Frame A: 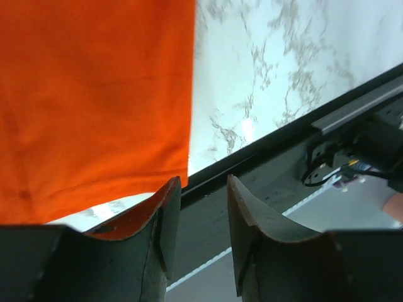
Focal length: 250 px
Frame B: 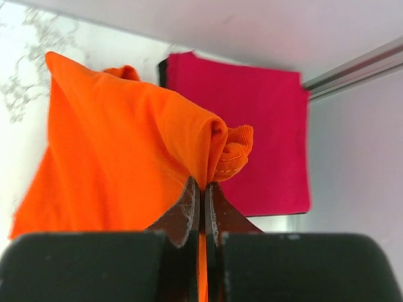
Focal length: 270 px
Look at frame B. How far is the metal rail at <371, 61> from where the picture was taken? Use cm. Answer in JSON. {"result_cm": 36.1}
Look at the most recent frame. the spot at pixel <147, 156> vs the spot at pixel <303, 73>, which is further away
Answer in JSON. {"result": "spot at pixel <303, 73>"}
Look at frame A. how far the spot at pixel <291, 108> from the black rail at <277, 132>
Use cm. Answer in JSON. {"result_cm": 3.1}
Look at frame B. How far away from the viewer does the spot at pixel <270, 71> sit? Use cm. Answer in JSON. {"result_cm": 39.9}
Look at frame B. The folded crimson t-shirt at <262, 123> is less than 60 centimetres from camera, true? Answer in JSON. {"result": true}
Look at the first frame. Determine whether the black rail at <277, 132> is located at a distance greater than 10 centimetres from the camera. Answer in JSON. {"result": true}
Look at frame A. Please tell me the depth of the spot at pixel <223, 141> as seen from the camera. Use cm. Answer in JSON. {"result_cm": 25.1}
